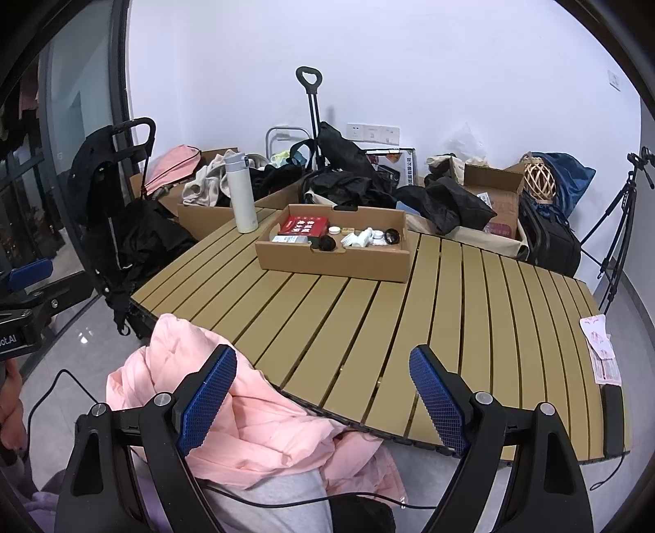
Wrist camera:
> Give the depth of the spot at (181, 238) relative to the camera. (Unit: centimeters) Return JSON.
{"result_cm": 87.7}
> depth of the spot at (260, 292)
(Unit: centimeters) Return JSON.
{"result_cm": 48.5}
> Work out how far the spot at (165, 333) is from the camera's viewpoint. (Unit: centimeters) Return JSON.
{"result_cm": 29.6}
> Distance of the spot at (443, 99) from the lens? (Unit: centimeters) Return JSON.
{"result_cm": 78.4}
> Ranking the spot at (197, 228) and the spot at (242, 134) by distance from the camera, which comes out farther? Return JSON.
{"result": "spot at (242, 134)"}
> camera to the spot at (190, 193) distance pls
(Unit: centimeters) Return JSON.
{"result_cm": 90.5}
